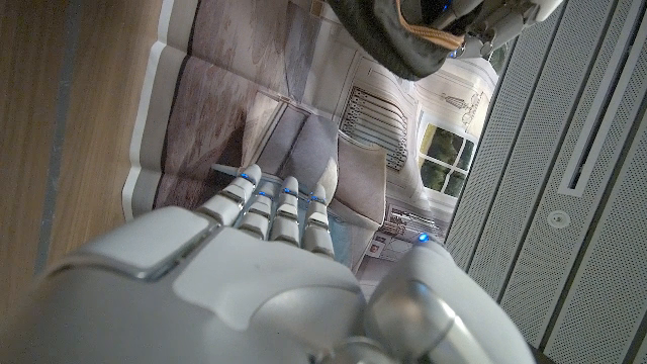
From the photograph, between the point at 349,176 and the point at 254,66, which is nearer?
the point at 254,66

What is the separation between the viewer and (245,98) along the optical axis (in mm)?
476

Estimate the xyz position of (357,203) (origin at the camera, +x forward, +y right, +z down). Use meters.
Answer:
(0.579, 0.099, 0.039)

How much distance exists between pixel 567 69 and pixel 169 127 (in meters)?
1.676

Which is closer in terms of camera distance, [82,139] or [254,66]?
[82,139]

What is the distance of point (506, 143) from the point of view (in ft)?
4.013

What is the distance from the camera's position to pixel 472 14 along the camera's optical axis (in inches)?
9.90

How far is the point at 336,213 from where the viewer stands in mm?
582

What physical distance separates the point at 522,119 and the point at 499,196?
0.395 m

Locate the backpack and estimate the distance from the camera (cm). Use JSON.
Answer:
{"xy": [405, 29], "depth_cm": 21.5}

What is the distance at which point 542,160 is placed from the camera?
109.2cm

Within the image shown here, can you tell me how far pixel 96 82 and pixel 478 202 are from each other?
1562 mm

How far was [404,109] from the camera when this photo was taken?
22.28 inches

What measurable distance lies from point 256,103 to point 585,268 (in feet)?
4.445

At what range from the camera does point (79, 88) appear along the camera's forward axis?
283mm

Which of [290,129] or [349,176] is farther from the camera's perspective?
[349,176]

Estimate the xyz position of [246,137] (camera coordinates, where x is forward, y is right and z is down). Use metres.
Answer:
(0.481, -0.157, -0.100)

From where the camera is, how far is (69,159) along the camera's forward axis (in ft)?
0.969
